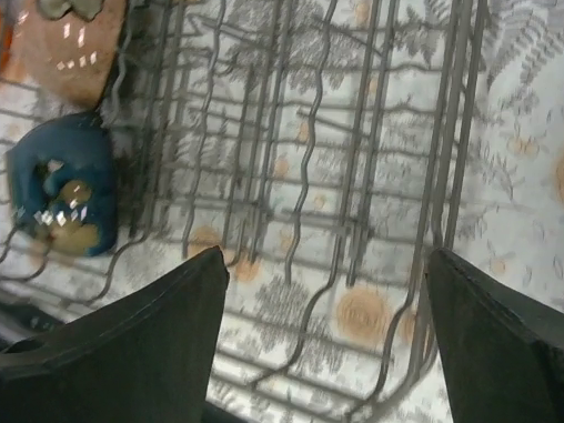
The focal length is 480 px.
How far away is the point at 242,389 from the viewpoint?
1.250ft

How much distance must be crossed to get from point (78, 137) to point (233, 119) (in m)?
0.117

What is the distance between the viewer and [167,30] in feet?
1.447

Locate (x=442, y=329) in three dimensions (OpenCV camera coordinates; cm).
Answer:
(4.3, 3.2, 12.6)

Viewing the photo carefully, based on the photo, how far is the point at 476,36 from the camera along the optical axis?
0.987 ft

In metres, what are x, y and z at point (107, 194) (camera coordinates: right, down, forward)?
(-0.128, -0.012, 0.367)

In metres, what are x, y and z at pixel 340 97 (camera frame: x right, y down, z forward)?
(0.043, -0.084, 0.350)

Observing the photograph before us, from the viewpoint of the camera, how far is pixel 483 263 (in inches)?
11.57

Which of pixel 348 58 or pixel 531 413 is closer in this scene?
pixel 531 413

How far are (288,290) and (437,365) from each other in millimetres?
121

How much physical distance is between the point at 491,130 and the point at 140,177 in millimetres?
305

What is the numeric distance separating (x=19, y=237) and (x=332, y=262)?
0.368 metres

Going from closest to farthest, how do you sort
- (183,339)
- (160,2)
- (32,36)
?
1. (183,339)
2. (32,36)
3. (160,2)

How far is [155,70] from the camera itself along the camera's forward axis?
1.462 ft

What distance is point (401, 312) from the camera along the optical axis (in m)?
0.320

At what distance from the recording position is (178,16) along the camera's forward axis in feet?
1.424

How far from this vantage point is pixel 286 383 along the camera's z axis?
363 mm

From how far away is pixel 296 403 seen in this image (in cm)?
35.8

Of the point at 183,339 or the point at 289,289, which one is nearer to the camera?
the point at 183,339

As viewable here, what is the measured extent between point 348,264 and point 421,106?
12.2cm

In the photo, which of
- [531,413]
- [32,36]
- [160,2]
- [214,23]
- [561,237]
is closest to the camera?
[531,413]

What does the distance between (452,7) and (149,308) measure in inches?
11.73
